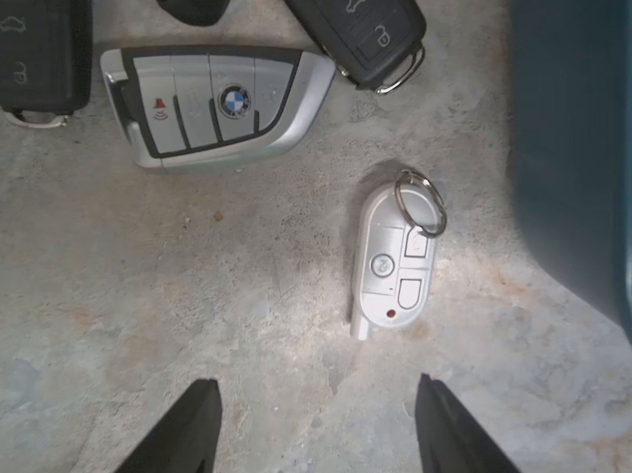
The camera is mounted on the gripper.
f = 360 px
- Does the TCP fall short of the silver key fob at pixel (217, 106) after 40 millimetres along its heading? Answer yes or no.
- yes
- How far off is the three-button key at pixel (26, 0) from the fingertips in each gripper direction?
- Go 89 millimetres left, 87 millimetres up and 58 millimetres forward.
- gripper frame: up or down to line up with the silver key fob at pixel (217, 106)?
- In the gripper's own frame, the vertical direction toward the silver key fob at pixel (217, 106) is up.
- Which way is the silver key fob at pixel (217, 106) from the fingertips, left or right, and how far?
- 35 millimetres left to line up with the silver key fob at pixel (217, 106).
